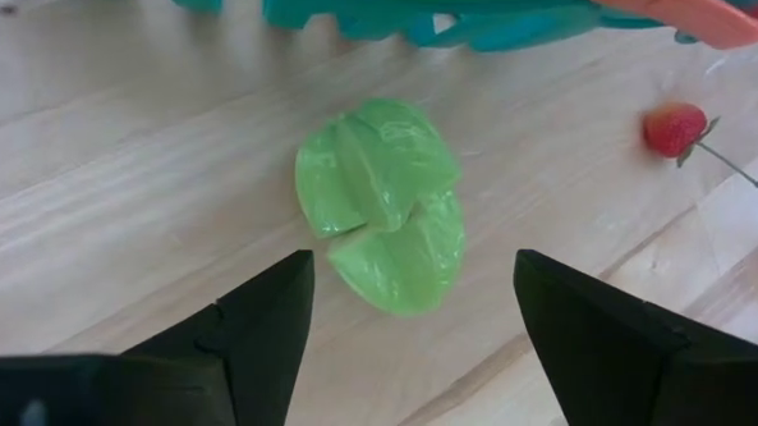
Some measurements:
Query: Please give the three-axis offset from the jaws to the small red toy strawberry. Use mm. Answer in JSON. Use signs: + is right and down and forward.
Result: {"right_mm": 132, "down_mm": -21, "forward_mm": 101}
